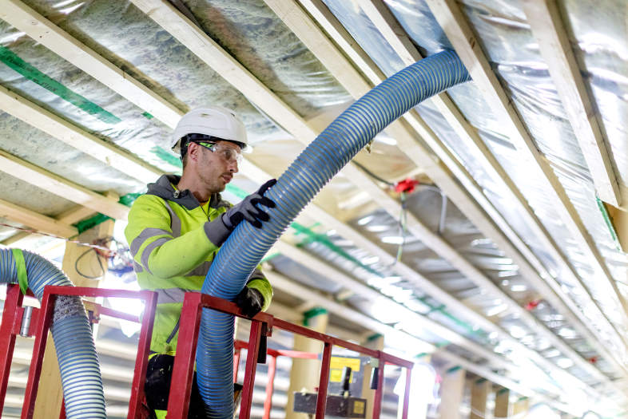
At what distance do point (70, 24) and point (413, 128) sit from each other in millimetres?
1872

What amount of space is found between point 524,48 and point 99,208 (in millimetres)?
3244

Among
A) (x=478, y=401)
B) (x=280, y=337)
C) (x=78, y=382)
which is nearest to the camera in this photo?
(x=78, y=382)

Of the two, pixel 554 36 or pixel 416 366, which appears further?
pixel 416 366

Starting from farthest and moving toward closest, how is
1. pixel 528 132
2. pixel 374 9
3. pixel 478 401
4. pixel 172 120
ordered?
pixel 478 401
pixel 172 120
pixel 528 132
pixel 374 9

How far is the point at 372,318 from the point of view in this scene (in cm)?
757

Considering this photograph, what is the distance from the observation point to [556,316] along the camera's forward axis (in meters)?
7.31

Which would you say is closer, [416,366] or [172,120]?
[172,120]

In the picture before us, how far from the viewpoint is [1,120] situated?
3809mm

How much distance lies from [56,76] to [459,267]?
3.60 m

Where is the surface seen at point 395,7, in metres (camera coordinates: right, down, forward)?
(0.30, -0.73, 2.51)

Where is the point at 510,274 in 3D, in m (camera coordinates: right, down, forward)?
(1.76, 0.58, 6.17)

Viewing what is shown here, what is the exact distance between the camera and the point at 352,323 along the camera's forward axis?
7.96m

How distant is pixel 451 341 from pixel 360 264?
2764 millimetres

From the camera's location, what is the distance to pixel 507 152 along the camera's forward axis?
3473mm

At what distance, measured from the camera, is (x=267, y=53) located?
3406 millimetres

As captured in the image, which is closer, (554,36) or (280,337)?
(554,36)

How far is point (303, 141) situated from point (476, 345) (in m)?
5.40

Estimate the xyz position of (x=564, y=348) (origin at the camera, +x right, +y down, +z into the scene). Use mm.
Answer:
(3027, 1680, 8352)

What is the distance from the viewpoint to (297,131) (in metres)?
3.90

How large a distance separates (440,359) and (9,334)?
7.84 metres

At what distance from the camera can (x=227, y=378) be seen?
2105 millimetres

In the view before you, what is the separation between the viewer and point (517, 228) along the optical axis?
15.5ft
